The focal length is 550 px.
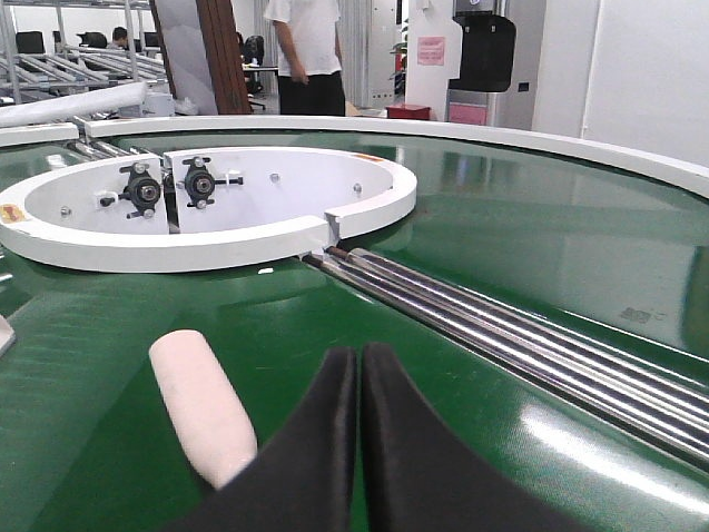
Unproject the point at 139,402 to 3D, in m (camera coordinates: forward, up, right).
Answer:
(0.415, -0.101, -0.160)

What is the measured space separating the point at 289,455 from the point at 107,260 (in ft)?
1.984

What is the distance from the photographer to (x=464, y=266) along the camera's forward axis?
667 millimetres

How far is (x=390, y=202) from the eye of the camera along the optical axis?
0.776 metres

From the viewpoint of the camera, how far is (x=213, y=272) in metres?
0.634

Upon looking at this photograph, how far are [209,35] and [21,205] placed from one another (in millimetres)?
1382

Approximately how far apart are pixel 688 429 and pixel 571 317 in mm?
167

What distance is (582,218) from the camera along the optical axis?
0.841m

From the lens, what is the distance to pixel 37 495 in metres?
0.332

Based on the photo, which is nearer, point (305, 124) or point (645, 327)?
point (645, 327)

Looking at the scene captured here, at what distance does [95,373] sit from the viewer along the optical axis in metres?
0.449

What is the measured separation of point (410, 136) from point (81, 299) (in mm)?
1166

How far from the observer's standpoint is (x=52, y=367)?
45.6 centimetres

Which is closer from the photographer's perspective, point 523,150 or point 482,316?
point 482,316

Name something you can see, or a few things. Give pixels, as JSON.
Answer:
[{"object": "person", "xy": [311, 56]}]

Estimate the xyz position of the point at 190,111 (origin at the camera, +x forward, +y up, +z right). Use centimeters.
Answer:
(215.5, 60.8, -64.3)

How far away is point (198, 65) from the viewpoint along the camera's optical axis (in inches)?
80.47

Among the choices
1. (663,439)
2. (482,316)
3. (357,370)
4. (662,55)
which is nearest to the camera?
(357,370)
